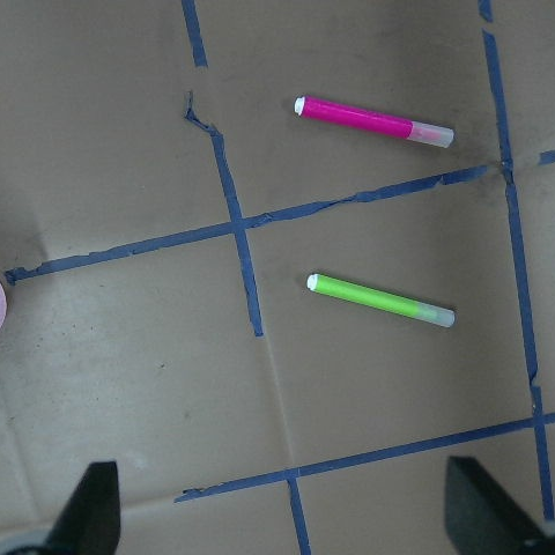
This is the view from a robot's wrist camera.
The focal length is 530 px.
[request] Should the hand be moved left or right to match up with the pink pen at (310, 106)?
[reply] right
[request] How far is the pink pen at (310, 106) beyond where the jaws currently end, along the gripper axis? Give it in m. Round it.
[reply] 0.29
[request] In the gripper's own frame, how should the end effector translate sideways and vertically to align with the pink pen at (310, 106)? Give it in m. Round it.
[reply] 0.05 right; 0.17 up
